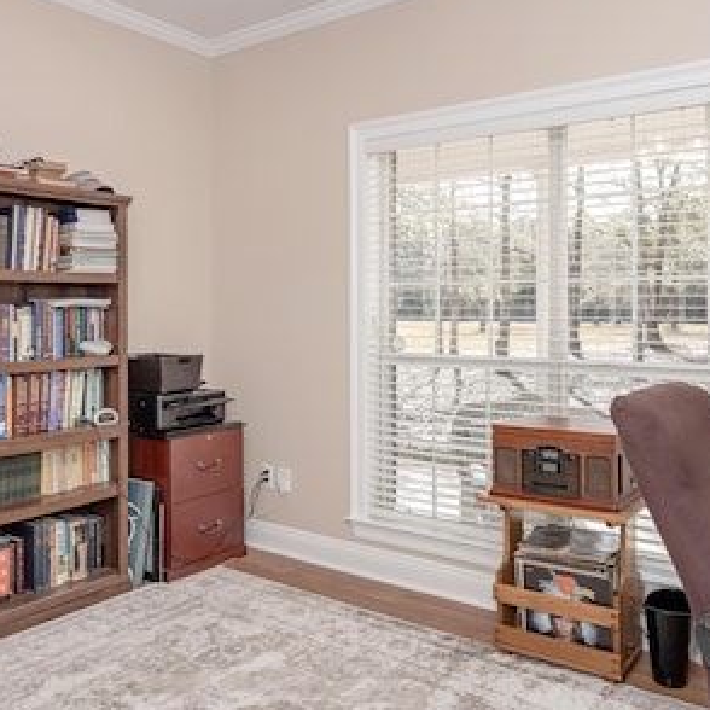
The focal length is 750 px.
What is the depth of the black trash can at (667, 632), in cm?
260.4
